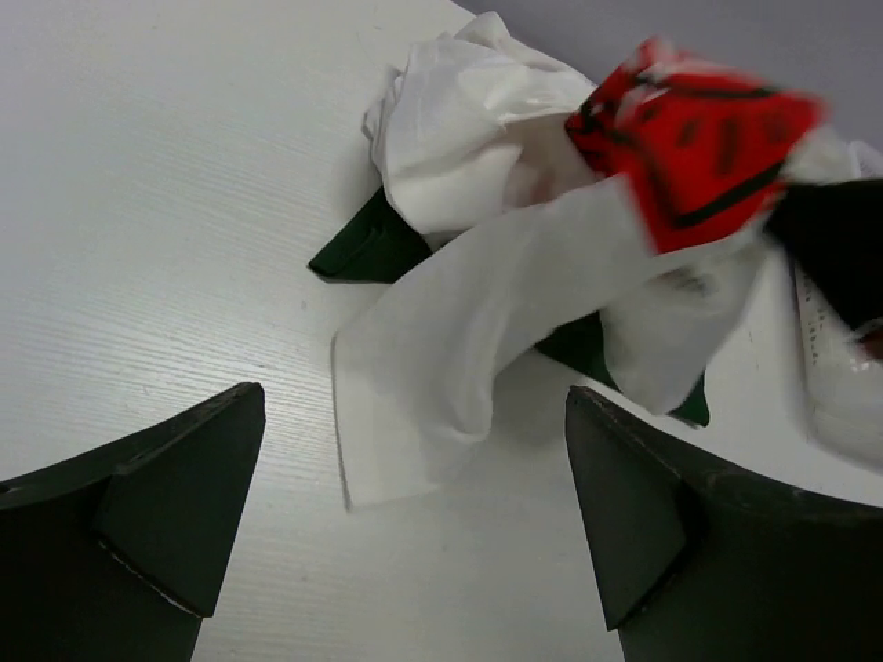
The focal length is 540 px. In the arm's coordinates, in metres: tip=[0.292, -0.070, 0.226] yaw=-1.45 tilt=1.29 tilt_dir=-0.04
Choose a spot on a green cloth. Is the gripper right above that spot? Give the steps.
Green cloth: at (378, 247)
Spot straight below the gripper: (246, 473)
Gap right in the image ≈ 0.070 m
Gap up in the image ≈ 0.166 m
Image right, in the arm's axes = (cos(yaw), sin(yaw)) = (cos(-1.45), sin(-1.45)) = (0.121, -0.993)
Image up, in the arm's axes = (-sin(yaw), cos(yaw)) = (0.993, 0.121)
Move = gap right × image right + gap up × image up = 0.070 × (0.121, -0.993) + 0.166 × (0.993, 0.121) = (0.173, -0.049) m
New position = tip + move = (0.292, -0.070) + (0.173, -0.049) = (0.465, -0.119) m
Length of the move = √(0.173² + (-0.049)²) = 0.180 m
Lined up (within 0.02 m)? 0.180 ≥ 0.02, so no
